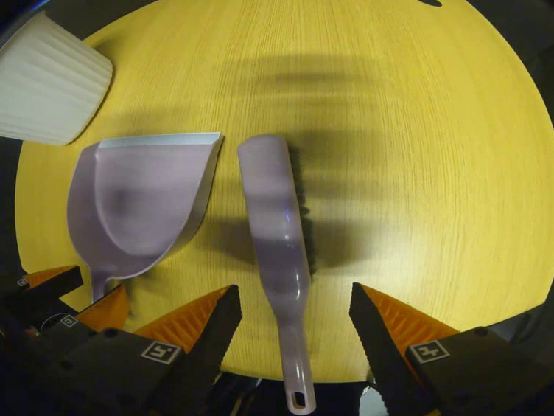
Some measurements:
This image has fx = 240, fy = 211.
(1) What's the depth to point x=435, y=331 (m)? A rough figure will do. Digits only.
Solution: 0.08
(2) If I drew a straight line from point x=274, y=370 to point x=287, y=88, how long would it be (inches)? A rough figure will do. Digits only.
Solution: 13
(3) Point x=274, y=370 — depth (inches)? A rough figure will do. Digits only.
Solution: 8
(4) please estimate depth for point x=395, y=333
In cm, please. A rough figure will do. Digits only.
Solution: 8
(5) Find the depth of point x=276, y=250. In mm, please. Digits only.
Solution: 163
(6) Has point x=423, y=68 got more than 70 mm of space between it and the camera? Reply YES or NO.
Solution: YES
